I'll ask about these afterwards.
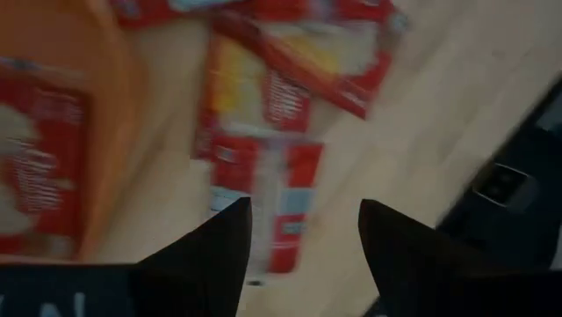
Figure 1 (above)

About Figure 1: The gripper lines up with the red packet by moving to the left.
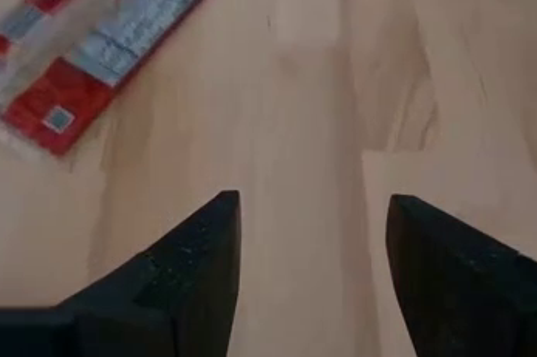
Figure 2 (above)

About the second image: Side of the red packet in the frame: left.
